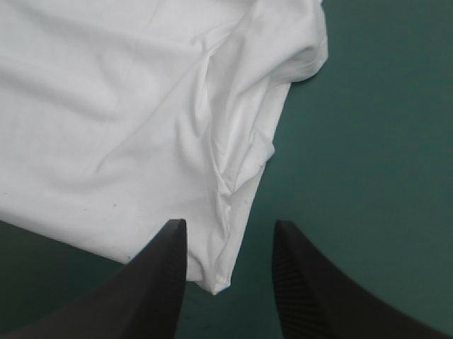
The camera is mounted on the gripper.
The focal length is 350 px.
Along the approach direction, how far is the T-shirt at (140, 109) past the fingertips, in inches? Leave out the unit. 9.1
